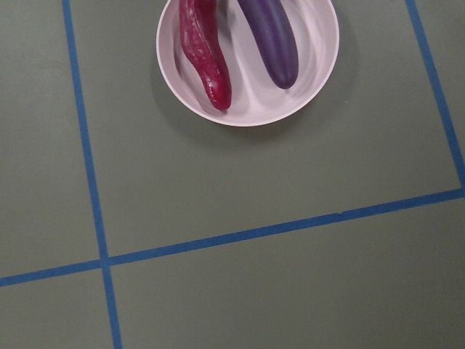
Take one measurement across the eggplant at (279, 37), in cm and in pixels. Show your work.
True size ~ 3.9 cm
Endpoints: (258, 46), (292, 32)
Apparent size = sqrt((292 - 258)**2 + (46 - 32)**2) = 37 px
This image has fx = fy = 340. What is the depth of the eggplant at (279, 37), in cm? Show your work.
Depth = focal length * true size / apparent size = 340 * 3.9 / 37 = 35.8 cm
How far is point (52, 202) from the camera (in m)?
0.407
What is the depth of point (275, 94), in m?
0.386
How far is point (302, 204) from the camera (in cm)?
37.5
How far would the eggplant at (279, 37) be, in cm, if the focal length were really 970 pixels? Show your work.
Depth = focal length * true size / apparent size = 970 * 3.9 / 37 = 102.2 cm
